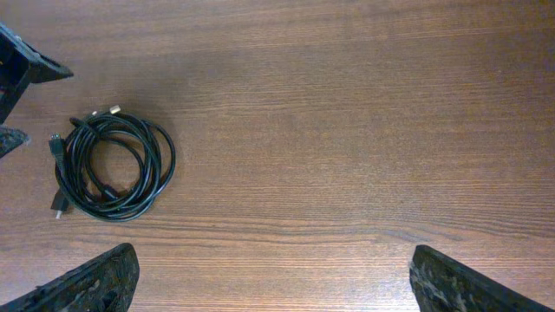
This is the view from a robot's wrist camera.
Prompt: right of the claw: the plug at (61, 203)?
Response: No.

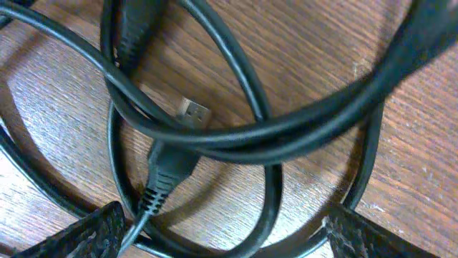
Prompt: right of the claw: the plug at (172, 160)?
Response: No.

